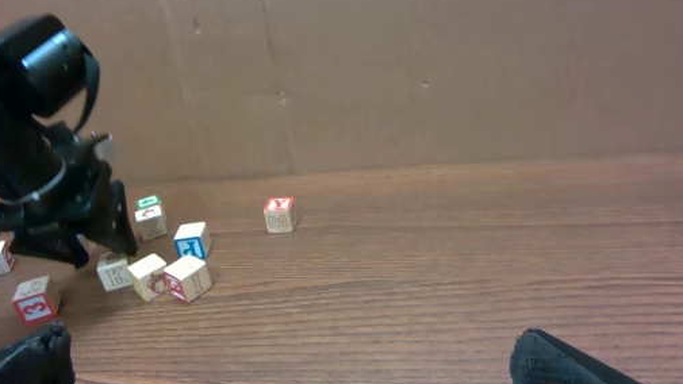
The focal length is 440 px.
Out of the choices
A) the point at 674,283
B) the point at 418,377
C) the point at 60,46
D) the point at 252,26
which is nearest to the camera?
the point at 418,377

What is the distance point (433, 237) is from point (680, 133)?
14.45 inches

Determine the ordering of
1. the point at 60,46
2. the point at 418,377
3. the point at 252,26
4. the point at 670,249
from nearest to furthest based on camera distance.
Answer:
the point at 418,377, the point at 60,46, the point at 670,249, the point at 252,26

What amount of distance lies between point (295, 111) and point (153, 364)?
0.38 m

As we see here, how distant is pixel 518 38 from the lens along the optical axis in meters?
0.55

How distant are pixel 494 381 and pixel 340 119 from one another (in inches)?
15.80

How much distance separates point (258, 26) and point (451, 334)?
44.2cm

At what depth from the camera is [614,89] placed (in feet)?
1.85

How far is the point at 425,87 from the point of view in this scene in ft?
1.91

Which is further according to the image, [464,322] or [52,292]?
[52,292]

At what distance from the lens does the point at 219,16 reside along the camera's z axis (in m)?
0.57

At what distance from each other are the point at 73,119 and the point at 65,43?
0.40 metres

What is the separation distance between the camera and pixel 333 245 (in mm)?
470

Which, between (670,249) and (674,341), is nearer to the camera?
(674,341)

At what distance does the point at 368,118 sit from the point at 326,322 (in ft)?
1.07

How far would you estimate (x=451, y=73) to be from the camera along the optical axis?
0.57 meters

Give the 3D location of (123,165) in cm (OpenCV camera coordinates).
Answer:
(-36.2, -4.4, 70.0)

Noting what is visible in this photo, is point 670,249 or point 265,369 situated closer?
point 265,369

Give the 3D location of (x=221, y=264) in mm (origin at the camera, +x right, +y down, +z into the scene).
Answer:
(-129, 77, 460)

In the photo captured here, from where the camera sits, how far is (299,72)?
591 millimetres

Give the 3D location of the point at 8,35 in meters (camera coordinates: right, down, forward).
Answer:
(-0.251, -0.118, 0.307)

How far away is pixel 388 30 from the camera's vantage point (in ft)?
1.82

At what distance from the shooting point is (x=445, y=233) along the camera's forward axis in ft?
1.54
